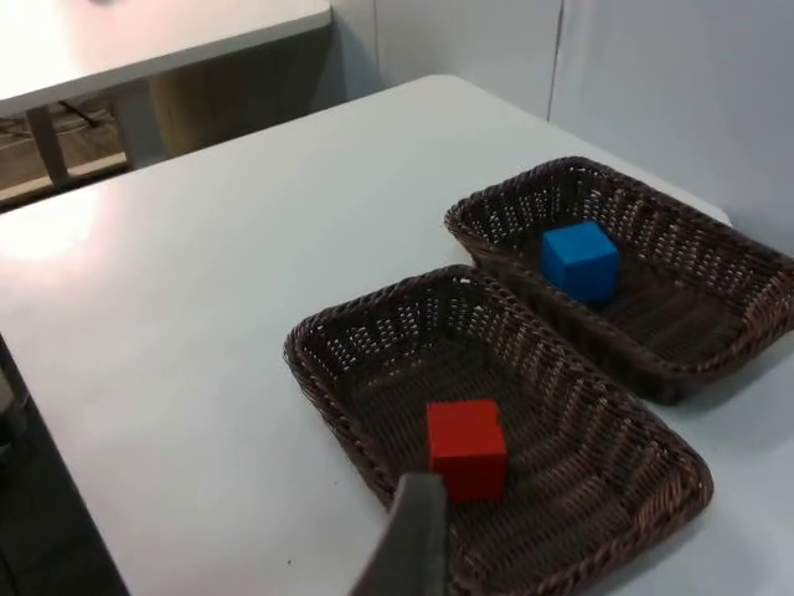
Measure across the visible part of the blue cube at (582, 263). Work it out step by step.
True size ≈ 6.7 cm
Edges: (541, 263), (618, 263)
Size in the image = 618 − 541 = 77 px
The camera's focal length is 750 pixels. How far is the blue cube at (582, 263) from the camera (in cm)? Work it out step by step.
Distance from the camera = focal length × true size ÷ size in the image = 750 × 6.7 ÷ 77 = 65.3 cm
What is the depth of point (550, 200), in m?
0.775
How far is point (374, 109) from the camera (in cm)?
103.6
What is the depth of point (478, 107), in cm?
103.7
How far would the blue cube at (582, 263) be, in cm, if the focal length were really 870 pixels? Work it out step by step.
Distance from the camera = focal length × true size ÷ size in the image = 870 × 6.7 ÷ 77 = 75.7 cm
